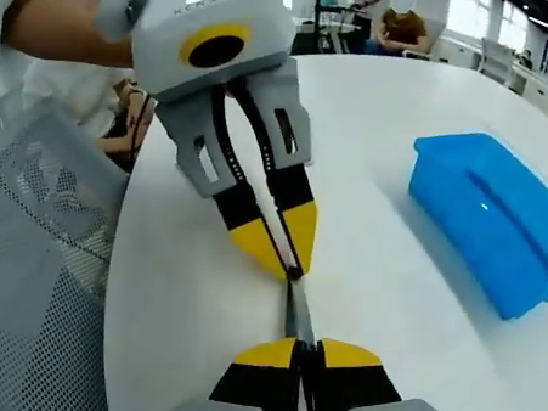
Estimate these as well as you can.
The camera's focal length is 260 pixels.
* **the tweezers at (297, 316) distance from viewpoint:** 13.8 cm
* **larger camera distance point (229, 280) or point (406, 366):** point (229, 280)
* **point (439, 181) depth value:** 17.7 cm
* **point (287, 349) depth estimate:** 8.8 cm
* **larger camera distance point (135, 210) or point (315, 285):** point (135, 210)
